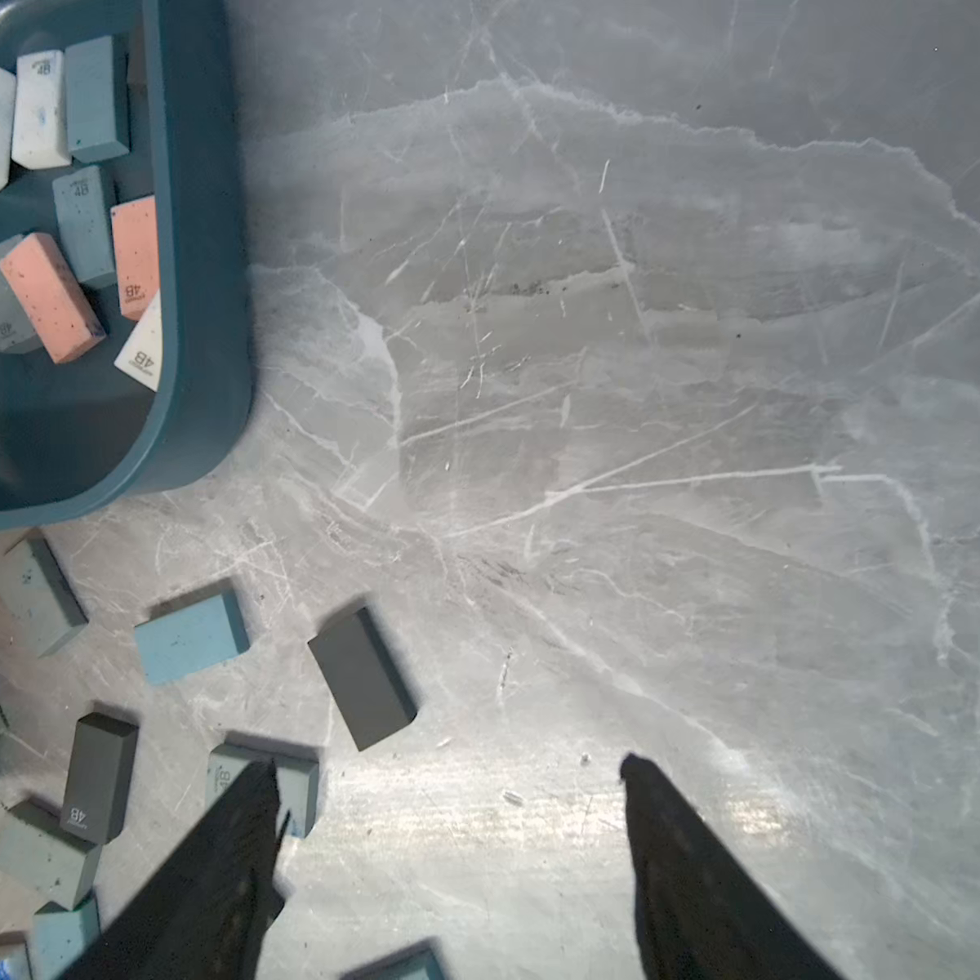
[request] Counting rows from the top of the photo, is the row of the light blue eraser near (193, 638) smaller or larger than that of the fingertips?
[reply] Smaller
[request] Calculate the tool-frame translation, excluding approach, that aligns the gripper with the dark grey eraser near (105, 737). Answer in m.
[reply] Left 0.148 metres; down 0.108 metres
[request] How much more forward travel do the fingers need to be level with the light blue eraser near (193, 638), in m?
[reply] 0.112 metres
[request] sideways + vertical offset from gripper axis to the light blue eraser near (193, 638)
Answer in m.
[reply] Left 0.107 metres; down 0.068 metres
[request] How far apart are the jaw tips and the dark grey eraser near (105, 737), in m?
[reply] 0.208 metres
